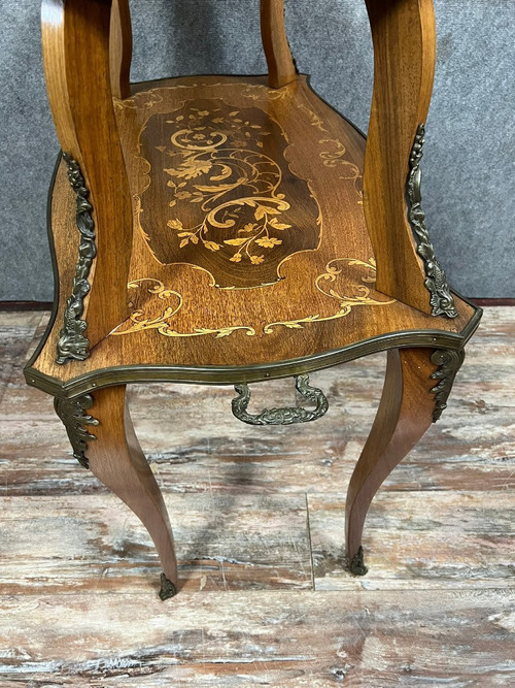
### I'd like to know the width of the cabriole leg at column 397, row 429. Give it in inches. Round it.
around 2 inches

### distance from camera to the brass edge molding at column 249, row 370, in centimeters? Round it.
around 105 centimeters

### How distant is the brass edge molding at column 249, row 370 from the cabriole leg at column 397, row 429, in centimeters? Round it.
around 23 centimeters

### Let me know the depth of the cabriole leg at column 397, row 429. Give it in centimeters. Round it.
around 121 centimeters

